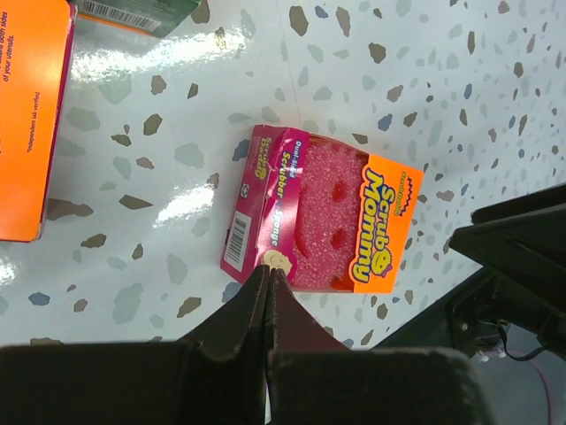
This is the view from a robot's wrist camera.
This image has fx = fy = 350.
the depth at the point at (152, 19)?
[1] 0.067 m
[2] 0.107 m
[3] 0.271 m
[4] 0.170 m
[4]
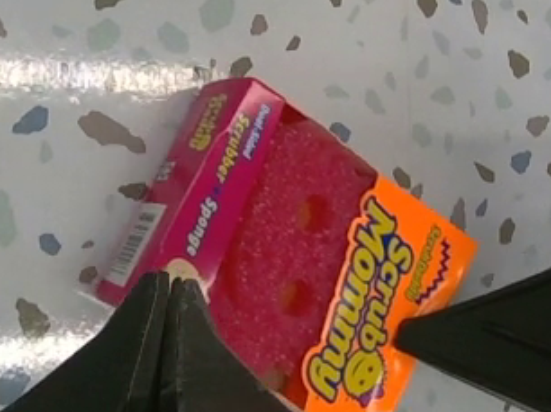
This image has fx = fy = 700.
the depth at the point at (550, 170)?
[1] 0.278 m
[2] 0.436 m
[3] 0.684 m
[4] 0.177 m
[2]
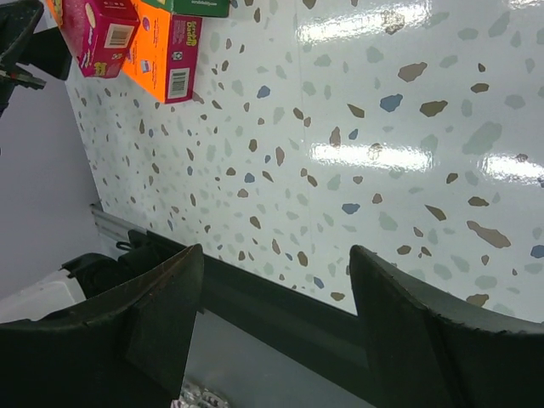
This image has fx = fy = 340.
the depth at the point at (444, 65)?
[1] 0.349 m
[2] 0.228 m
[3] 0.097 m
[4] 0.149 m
[2]
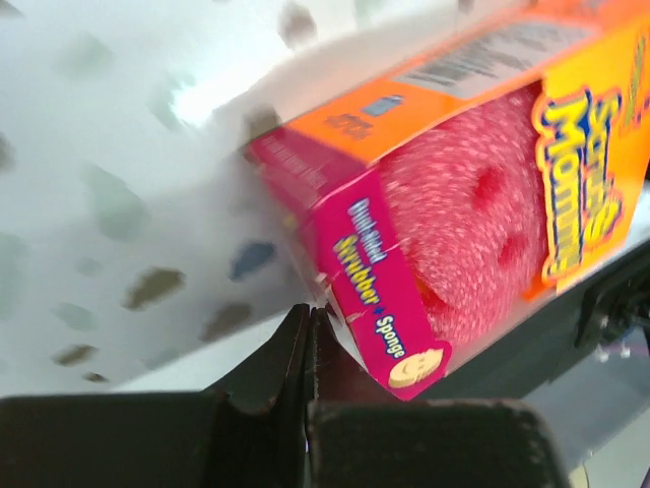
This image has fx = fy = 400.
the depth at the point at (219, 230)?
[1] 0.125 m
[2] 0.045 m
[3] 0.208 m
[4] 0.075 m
[1]
